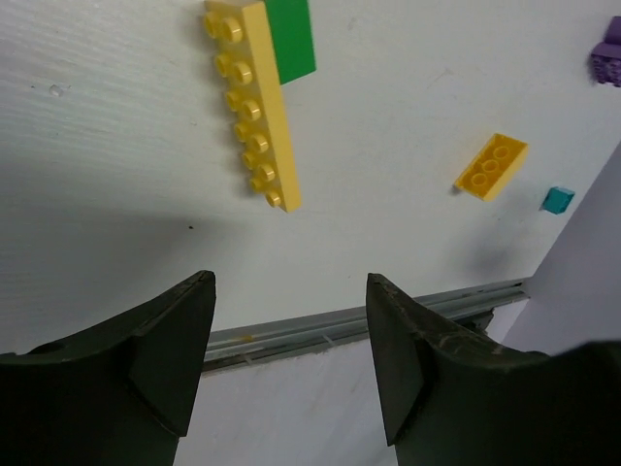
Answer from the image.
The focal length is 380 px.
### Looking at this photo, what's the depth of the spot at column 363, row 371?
Roughly 434 millimetres

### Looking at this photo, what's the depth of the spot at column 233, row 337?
Roughly 273 millimetres

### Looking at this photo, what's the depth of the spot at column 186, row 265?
Roughly 214 millimetres

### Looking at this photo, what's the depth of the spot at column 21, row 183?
Roughly 146 millimetres

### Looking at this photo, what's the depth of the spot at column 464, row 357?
Roughly 66 millimetres

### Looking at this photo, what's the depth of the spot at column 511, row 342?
Roughly 800 millimetres

